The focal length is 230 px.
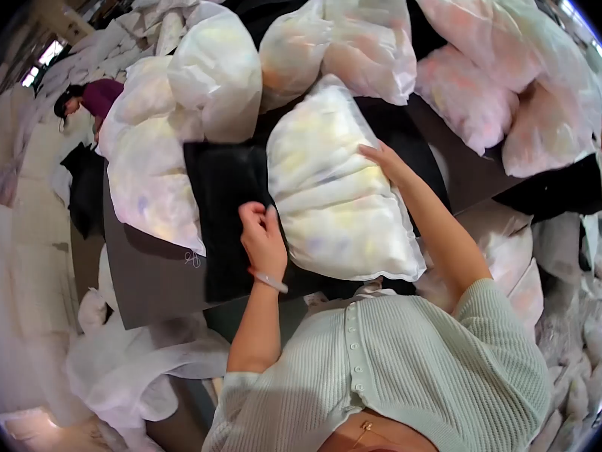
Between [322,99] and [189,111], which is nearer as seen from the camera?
[322,99]

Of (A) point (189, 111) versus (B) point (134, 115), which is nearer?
(A) point (189, 111)

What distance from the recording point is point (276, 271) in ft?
1.095

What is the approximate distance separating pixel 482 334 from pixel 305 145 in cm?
36.9

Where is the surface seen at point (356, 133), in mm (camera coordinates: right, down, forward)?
(97, -163, 378)

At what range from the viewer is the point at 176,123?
43.7 centimetres

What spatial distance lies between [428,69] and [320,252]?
0.551 m

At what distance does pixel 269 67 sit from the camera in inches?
17.46

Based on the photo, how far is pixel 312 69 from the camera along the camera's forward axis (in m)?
0.431

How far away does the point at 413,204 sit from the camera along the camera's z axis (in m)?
0.353

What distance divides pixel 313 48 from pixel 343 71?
11.2 cm

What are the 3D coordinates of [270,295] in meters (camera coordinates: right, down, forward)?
(-0.046, 0.103, 0.333)

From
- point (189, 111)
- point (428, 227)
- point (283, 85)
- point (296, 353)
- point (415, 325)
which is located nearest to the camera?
point (415, 325)

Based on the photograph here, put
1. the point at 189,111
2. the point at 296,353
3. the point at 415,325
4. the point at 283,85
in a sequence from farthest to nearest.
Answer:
the point at 283,85 > the point at 189,111 > the point at 296,353 > the point at 415,325

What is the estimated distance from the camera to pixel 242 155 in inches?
15.62

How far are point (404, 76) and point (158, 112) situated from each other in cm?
61.9

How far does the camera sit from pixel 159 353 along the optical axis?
99.4cm

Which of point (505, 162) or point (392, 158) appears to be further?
point (505, 162)

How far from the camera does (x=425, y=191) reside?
336mm

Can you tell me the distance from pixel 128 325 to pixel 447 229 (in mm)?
983

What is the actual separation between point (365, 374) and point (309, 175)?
30.2 cm

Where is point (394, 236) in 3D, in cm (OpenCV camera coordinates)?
(14.5, 1.5, 34.1)

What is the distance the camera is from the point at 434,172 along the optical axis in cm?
50.9
